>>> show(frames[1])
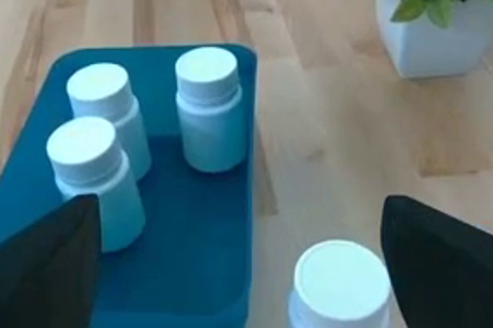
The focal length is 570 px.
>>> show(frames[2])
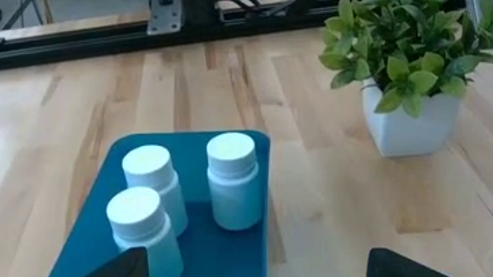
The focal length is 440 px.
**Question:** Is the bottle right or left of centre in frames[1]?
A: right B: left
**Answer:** B

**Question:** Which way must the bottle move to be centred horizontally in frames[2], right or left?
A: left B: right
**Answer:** B

